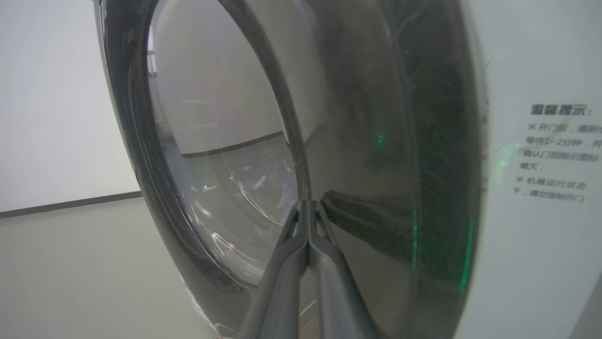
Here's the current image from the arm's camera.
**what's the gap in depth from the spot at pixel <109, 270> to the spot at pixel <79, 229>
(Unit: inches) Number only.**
11.3

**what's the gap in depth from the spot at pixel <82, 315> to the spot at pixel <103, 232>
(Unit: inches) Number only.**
16.4

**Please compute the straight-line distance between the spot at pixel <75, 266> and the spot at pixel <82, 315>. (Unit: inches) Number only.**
12.3

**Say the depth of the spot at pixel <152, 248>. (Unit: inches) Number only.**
34.5

